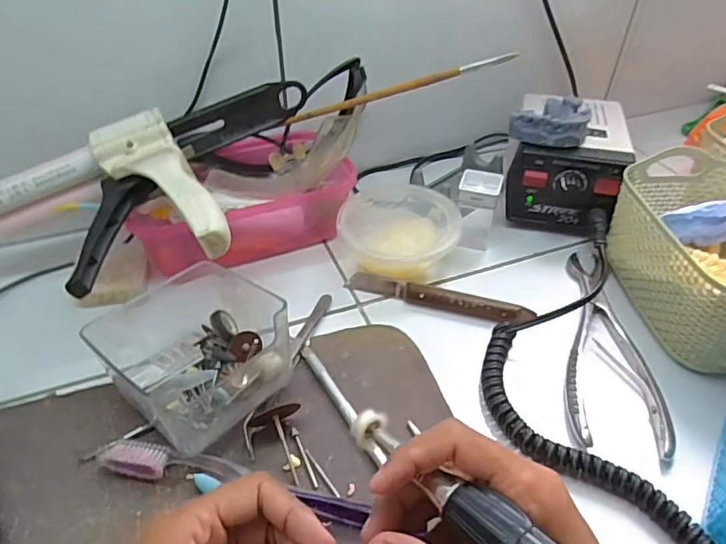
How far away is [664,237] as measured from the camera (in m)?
0.366

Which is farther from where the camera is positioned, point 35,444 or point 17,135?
point 17,135

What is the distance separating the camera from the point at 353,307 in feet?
1.390

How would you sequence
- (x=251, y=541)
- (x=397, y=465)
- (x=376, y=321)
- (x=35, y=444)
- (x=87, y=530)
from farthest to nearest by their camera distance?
(x=376, y=321) > (x=35, y=444) > (x=87, y=530) > (x=251, y=541) > (x=397, y=465)

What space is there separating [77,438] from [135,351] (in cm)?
6.2

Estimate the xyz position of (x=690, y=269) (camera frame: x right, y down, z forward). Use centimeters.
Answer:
(21.4, -0.2, 34.2)

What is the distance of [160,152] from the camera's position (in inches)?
15.04

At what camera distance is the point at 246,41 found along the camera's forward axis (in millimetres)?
444

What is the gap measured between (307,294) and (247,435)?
0.138m

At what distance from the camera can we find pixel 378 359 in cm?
38.1

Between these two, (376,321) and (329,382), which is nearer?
(329,382)

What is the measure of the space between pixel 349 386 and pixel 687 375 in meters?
0.239

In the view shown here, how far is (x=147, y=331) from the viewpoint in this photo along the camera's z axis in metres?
0.356

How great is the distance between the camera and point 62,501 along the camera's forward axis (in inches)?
11.86

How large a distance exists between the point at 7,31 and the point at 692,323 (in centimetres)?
55.8

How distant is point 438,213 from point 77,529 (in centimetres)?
34.6

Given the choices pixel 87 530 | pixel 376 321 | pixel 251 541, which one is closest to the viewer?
pixel 251 541

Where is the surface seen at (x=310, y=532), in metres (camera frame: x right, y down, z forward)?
(-0.024, 0.118, 0.238)

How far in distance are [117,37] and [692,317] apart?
1.689ft

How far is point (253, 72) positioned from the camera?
460 millimetres

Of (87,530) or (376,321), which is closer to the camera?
(87,530)

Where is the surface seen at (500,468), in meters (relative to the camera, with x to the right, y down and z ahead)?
(0.059, 0.084, 0.223)

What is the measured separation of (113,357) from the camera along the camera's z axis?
0.338 meters
